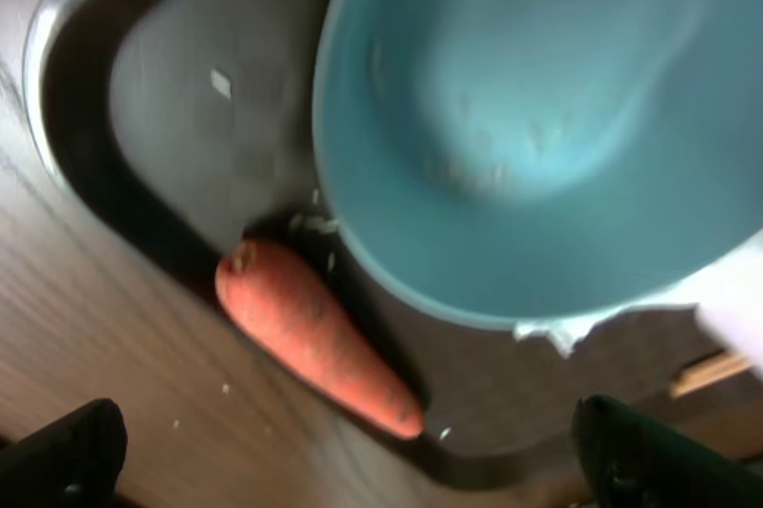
<question>Should the arm shift up or down, in the image from its camera, to be aimed at the black tray at pixel [215, 181]?</question>
<answer>up</answer>
<question>Checking alignment with the small pale blue bowl at pixel [568, 129]: does the arm go left or right?</question>
<answer>right</answer>
<question>Vertical misalignment, gripper frame, to the small pale blue bowl at pixel [568, 129]: how much and which way in cm? Positive means up.</question>
<answer>4.3</answer>
<question>By how much, and which way, is the orange carrot at pixel [277, 298] off to the side of the gripper in cm? Count right as positive.</question>
<answer>-2.1</answer>
<question>how far forward along the approach axis is the orange carrot at pixel [277, 298] relative to the finger tips
[cm]</question>
<answer>5.3</answer>
<question>Is the black tray at pixel [215, 181] further left than the gripper is? Answer yes or no.</question>
<answer>Yes.</answer>
